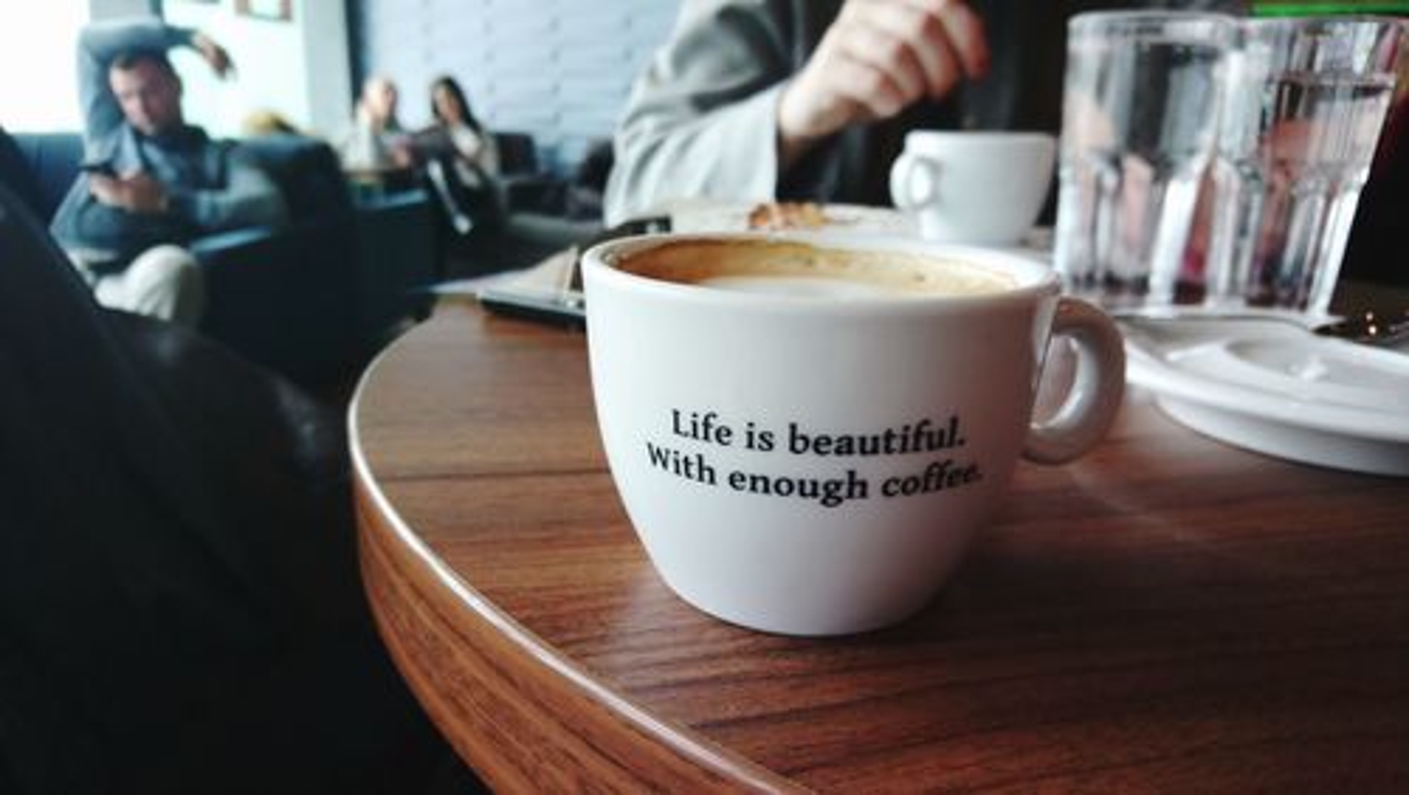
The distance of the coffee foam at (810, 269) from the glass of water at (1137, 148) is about 29.4cm.
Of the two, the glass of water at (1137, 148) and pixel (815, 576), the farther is the glass of water at (1137, 148).
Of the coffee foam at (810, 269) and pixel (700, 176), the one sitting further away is pixel (700, 176).
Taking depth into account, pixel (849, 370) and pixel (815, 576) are 3.8cm apart.
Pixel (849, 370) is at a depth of 19.2cm.
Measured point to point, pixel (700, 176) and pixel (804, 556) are 46.9cm apart.
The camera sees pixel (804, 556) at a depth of 20.5cm.
